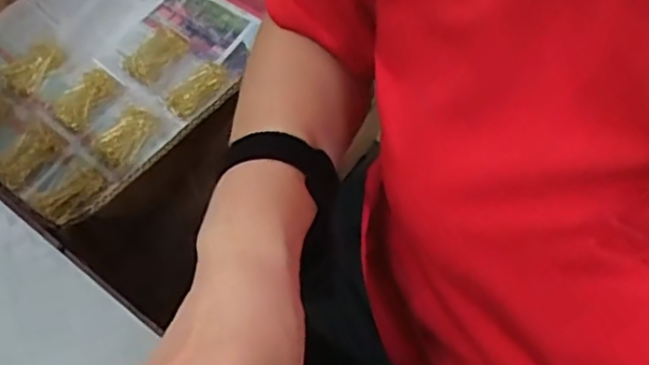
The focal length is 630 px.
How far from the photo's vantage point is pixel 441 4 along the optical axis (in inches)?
10.34

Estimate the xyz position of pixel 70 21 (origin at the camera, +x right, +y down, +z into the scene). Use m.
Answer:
(-0.290, -0.184, 0.724)

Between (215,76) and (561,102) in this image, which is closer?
(561,102)

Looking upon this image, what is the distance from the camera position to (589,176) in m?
0.237

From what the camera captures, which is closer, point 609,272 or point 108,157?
point 609,272

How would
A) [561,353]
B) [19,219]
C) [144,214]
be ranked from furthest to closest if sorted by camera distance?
1. [144,214]
2. [19,219]
3. [561,353]

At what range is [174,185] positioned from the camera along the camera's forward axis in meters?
0.522

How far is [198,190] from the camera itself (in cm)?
56.6

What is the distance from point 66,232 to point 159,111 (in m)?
0.248

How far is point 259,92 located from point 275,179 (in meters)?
0.073

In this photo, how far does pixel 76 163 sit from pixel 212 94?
15.8 cm

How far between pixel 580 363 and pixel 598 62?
0.136m

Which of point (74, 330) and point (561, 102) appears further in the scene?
point (74, 330)

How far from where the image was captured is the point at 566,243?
25.5 centimetres

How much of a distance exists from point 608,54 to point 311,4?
0.171 m

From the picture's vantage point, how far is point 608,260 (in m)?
0.248

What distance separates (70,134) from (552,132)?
55.7cm

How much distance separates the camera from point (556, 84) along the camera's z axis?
0.241 meters

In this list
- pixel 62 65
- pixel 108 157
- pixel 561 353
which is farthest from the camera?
pixel 62 65

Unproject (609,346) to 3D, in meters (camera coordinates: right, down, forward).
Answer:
(0.121, 0.070, 0.269)

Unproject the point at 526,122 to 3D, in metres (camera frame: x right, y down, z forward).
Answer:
(0.080, -0.024, 0.251)

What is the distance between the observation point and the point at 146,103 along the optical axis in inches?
26.69

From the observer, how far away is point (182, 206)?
0.557 meters
